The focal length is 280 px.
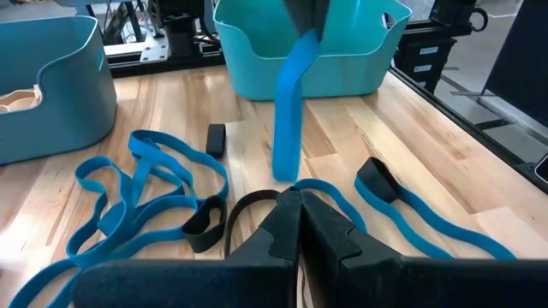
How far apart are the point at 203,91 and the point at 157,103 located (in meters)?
0.07

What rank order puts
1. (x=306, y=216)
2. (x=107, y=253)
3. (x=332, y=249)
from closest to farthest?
(x=332, y=249) → (x=306, y=216) → (x=107, y=253)

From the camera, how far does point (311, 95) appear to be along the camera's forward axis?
0.43 metres

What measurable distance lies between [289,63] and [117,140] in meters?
0.30

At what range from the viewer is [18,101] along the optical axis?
1.162 feet

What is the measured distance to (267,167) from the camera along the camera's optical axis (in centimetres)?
32.8

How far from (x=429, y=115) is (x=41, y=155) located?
0.52 m

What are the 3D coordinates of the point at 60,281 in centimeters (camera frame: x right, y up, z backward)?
(-17.9, -10.4, -22.8)

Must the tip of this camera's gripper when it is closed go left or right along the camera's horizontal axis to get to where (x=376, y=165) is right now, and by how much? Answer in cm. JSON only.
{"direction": "right", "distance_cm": 9.1}

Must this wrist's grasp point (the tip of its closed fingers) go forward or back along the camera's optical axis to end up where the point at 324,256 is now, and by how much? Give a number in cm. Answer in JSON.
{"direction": "back", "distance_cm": 3.9}

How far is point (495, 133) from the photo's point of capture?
177.7 centimetres

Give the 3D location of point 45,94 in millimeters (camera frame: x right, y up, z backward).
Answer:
(-245, 66, -292)

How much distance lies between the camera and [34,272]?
236 millimetres

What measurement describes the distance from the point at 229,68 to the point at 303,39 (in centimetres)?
24.3

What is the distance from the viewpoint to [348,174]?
1.033ft

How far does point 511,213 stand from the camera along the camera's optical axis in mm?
270

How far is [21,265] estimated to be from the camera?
9.49 inches

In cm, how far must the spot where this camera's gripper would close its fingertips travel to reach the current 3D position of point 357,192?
20.1

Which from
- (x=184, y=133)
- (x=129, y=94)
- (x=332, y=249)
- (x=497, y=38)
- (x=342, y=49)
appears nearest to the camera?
(x=332, y=249)

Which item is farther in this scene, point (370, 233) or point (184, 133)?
point (184, 133)

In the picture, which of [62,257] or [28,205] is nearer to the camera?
[62,257]

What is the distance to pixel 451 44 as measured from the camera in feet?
2.08

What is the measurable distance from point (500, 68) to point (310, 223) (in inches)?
99.48

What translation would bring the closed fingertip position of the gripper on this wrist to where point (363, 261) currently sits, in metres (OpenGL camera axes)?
(0.008, -0.002, 0.053)

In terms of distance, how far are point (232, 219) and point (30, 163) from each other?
0.28m

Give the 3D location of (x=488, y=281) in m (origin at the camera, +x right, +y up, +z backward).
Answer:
(0.028, -0.016, -0.036)
